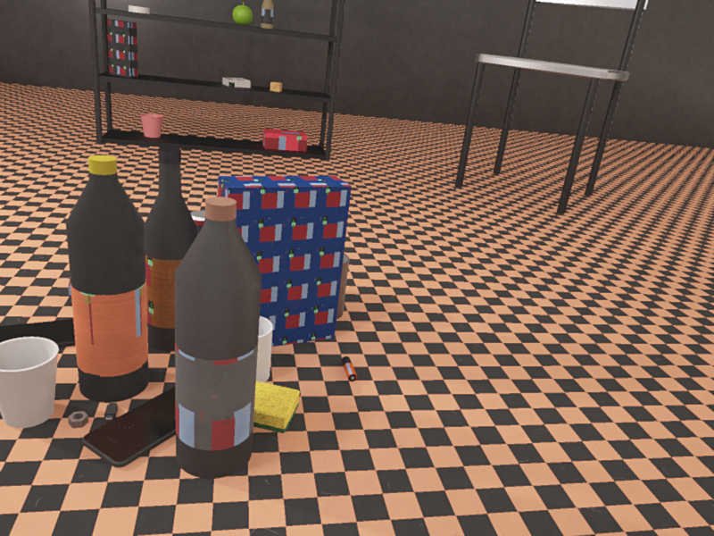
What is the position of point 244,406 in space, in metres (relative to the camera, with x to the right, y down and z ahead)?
(-0.124, 0.151, 0.628)

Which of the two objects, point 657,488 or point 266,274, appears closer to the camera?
point 657,488

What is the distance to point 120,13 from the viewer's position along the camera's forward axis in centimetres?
194.5

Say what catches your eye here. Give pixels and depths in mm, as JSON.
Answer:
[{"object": "box", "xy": [294, 248], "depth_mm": 866}, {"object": "bottle", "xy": [166, 249], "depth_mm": 809}, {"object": "battery", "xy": [349, 369], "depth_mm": 859}, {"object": "cup", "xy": [28, 385], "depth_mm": 657}]

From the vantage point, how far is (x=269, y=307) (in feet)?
2.909

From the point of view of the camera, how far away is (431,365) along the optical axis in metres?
0.922

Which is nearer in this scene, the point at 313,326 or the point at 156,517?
the point at 156,517

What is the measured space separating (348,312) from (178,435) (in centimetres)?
47.2

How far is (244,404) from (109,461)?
17.0cm

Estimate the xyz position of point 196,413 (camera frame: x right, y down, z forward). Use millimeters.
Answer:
(-171, 155, 610)

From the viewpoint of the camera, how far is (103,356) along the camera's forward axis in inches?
28.27

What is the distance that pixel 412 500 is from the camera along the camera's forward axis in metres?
0.648

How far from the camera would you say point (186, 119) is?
2.756 metres

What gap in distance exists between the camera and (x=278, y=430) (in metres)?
0.727

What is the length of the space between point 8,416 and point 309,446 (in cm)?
35.7

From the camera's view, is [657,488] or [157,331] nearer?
[657,488]

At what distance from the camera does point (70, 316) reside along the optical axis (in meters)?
0.934

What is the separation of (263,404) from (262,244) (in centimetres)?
23.4
